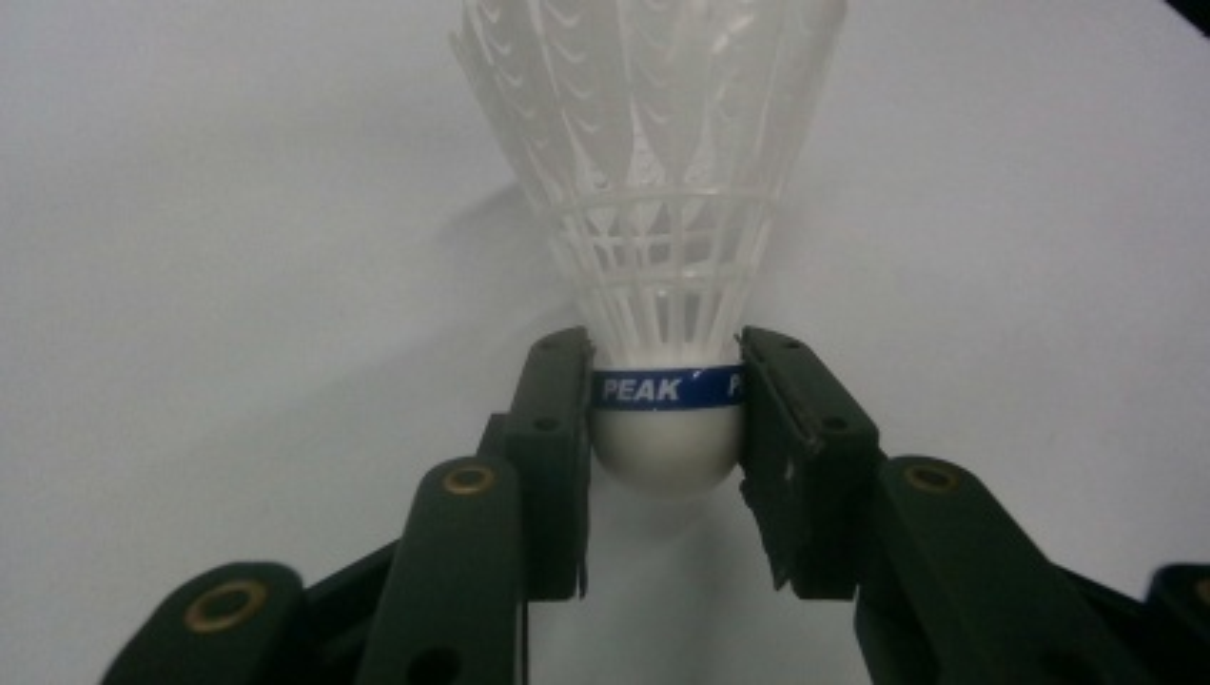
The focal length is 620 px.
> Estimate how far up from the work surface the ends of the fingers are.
0.017 meters
